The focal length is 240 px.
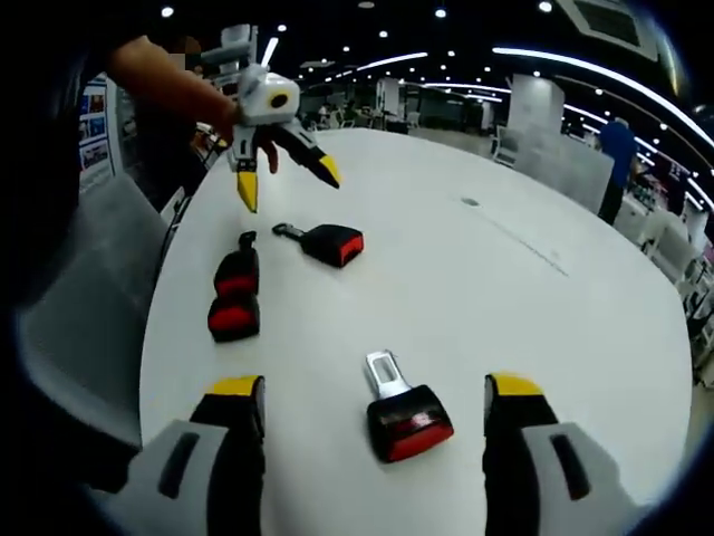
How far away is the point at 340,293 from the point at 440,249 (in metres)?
0.157

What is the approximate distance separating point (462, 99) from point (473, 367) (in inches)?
253.15

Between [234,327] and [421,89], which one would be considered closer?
[234,327]

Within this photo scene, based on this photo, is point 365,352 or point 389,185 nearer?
point 365,352

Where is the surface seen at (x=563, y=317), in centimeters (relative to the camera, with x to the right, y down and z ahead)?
(25.2, 5.6, 21.6)

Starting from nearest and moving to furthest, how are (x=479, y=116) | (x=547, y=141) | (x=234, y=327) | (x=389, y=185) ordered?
(x=234, y=327), (x=389, y=185), (x=547, y=141), (x=479, y=116)

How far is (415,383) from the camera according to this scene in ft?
0.570

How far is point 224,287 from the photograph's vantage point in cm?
21.7

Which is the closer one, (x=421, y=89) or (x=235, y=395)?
(x=235, y=395)

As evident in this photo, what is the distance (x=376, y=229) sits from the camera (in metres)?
0.358

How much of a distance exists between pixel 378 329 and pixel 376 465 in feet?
0.402

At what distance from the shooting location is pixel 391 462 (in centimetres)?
12.4

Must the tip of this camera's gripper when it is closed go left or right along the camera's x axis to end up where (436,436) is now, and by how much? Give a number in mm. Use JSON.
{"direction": "right", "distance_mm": 42}

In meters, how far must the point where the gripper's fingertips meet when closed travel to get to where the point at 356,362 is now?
0.066

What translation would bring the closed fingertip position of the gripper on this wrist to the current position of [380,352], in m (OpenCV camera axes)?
(0.009, 0.005, 0.065)

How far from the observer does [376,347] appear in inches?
7.92

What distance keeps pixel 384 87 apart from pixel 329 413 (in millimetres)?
6582

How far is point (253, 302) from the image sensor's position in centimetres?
21.5

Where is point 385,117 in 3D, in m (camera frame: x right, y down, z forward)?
(0.495, -3.769, 4.801)

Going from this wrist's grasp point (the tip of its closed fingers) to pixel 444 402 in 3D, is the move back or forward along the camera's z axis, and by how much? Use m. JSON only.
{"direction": "forward", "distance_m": 0.034}

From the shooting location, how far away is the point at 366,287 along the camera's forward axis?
259mm

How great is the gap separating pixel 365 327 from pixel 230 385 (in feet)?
0.474

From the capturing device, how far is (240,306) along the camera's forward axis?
19.3cm

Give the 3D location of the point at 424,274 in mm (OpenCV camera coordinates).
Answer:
(72, 1, 278)

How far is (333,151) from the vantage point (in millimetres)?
851

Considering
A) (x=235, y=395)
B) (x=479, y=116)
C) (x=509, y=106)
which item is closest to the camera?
(x=235, y=395)

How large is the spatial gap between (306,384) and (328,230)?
7.59 inches
